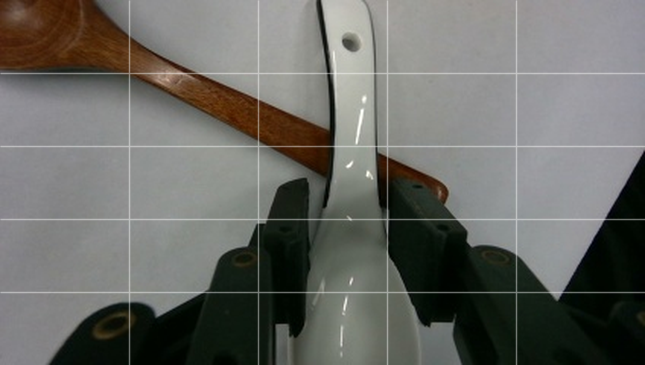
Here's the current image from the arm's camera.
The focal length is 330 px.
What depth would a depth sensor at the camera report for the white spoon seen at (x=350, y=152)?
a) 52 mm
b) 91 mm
b)

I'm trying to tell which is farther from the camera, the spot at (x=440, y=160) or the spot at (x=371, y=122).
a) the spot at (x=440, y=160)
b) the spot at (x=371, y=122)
a)

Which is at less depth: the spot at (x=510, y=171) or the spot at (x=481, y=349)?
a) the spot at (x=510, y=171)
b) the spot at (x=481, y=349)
b)

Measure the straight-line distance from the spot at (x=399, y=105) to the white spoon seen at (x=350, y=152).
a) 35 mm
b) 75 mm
a)

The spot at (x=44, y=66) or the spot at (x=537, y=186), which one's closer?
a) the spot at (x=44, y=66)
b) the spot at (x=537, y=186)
a)

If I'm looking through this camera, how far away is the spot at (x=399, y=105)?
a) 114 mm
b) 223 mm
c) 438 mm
a)

